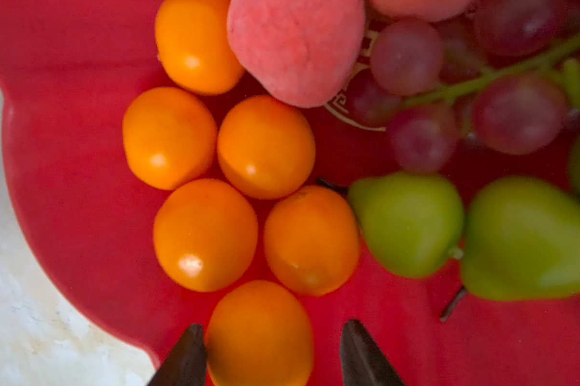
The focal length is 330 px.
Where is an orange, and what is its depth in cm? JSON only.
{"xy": [258, 335], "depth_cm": 8.1}
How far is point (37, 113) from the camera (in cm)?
10.6
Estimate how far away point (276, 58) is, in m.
0.083
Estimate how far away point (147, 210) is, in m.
0.121
